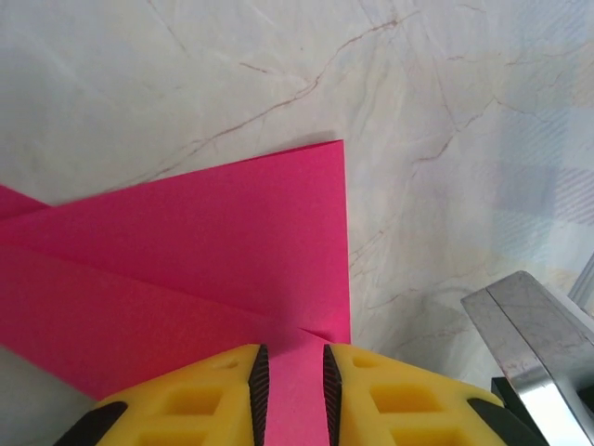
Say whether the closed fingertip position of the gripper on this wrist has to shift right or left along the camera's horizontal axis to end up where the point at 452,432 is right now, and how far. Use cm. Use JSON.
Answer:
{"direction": "right", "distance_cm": 2.5}

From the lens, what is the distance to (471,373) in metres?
0.221

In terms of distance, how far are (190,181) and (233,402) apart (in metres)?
0.041

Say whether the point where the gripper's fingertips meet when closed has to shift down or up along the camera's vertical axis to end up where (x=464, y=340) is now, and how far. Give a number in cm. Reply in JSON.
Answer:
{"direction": "down", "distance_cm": 2.9}

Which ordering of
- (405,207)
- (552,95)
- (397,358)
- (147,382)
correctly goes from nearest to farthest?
(147,382), (405,207), (397,358), (552,95)

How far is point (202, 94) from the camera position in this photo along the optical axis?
0.229 ft

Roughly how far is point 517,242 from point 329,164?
0.632 feet

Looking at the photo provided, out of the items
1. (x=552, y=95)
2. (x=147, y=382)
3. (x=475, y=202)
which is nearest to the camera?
(x=147, y=382)

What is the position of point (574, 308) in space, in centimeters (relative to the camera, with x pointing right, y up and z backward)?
(7.9, -2.3, -10.1)

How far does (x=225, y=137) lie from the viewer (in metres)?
0.075

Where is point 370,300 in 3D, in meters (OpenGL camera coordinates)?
(0.027, -0.026, -0.126)

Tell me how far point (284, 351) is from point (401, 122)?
79mm

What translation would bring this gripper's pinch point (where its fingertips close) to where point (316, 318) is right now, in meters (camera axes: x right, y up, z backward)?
(0.006, 0.008, -0.012)

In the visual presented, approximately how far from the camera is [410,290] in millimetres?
145

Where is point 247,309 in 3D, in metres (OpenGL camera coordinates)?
(-0.011, -0.020, -0.087)

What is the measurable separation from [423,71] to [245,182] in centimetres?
7.8

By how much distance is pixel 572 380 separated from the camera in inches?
3.40

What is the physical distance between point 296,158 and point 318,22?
32 millimetres

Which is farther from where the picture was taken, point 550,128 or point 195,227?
point 550,128

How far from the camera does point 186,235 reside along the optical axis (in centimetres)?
7.2

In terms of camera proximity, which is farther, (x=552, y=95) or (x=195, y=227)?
(x=552, y=95)

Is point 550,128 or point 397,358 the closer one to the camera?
point 397,358

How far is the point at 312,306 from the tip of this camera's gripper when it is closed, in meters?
0.016

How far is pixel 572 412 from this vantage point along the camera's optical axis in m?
0.088

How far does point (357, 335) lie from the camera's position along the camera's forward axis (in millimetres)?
125

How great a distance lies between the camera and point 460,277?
0.581 ft

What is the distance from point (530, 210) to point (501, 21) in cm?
13.4
